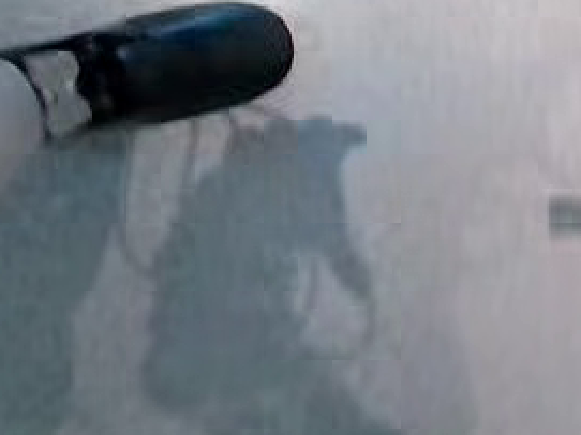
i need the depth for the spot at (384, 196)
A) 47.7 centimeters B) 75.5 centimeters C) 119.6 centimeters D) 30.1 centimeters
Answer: A) 47.7 centimeters
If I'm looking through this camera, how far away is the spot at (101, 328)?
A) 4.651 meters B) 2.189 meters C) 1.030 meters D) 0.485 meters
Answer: D) 0.485 meters
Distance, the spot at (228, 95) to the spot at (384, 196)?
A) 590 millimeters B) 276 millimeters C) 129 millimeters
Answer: C) 129 millimeters
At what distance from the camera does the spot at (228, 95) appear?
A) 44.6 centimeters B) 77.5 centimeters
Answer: A) 44.6 centimeters
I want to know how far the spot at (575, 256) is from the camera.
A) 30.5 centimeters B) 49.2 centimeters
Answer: B) 49.2 centimeters
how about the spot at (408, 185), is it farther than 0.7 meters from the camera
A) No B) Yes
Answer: A) No
